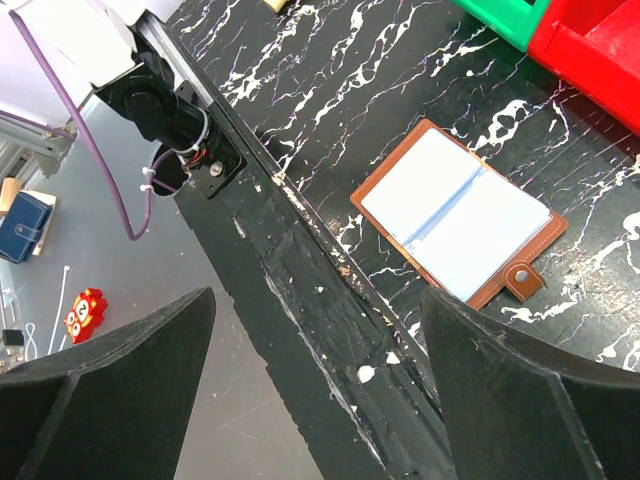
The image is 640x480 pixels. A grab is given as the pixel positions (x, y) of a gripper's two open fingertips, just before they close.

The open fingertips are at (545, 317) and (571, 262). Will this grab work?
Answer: No

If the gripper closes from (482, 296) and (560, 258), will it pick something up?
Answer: Yes

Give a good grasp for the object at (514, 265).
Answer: [[484, 295], [556, 257]]

